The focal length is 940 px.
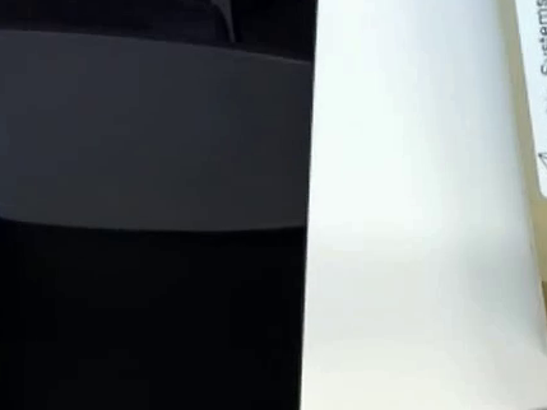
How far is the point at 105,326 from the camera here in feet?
2.658

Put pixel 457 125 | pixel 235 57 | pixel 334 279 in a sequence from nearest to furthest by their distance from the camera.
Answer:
pixel 457 125, pixel 334 279, pixel 235 57

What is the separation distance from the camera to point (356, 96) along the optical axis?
14.54 inches

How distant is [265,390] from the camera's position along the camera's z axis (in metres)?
0.808

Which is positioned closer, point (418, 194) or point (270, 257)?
point (418, 194)

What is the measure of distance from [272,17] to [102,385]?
52.8 centimetres

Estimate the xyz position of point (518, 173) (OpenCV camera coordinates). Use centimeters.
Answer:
(9.8, -1.3, 36.7)

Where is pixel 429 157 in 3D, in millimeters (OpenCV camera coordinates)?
(62, -19, 372)

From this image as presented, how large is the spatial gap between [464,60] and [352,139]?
54 millimetres

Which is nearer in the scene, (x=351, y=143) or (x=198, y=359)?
(x=351, y=143)

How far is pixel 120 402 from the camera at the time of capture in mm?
834

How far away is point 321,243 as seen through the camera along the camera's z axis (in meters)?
0.394

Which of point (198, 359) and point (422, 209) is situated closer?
point (422, 209)

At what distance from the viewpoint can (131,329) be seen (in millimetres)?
808

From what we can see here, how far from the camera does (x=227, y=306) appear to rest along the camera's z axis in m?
0.785

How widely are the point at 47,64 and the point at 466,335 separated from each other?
271 millimetres

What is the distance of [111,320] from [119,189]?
0.284 metres

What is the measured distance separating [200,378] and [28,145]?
33.1cm

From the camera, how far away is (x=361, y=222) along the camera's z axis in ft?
1.270

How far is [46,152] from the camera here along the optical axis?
1.791 feet

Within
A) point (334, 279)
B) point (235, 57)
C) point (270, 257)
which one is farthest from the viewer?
point (270, 257)

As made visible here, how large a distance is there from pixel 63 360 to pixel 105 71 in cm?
37.5

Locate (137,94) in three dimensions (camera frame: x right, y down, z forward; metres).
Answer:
(-0.071, -0.058, 0.528)
